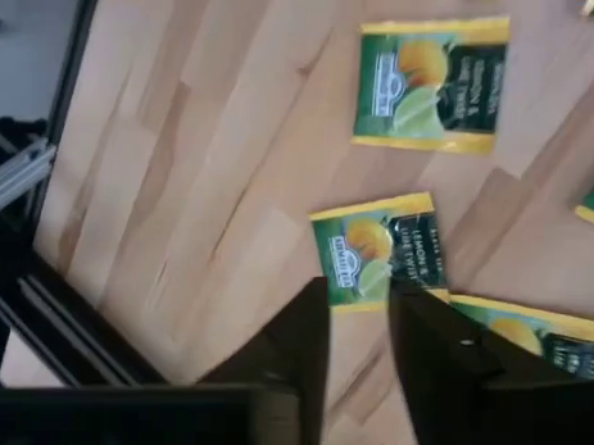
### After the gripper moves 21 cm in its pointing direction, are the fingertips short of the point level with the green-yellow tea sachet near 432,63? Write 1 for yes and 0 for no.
0

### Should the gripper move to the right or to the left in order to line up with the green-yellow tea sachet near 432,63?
right

